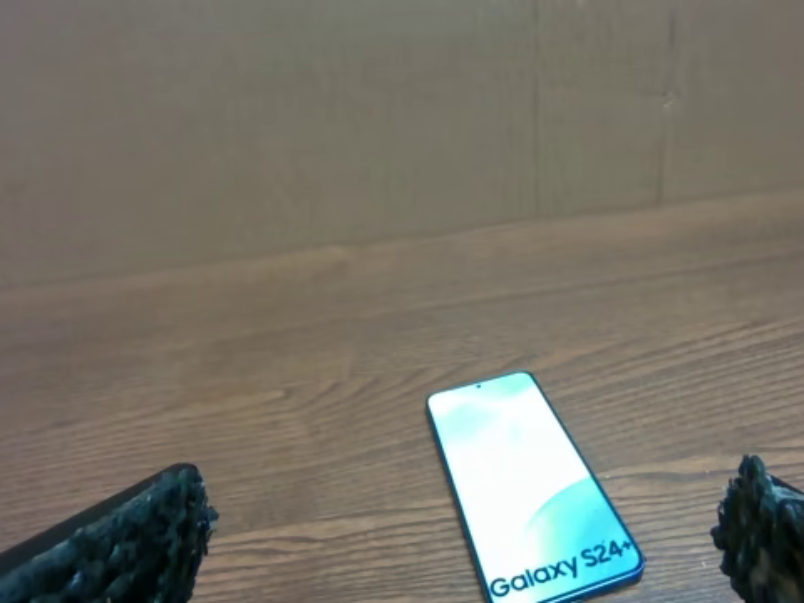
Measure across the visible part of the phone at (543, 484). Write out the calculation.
Real size ~ 7.2 cm
Endpoints: (461, 512), (588, 469)
Apparent size = sqrt((588 - 461)**2 + (512 - 469)**2) = 134 px
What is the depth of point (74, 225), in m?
0.541
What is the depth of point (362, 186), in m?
0.569
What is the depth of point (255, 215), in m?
0.564
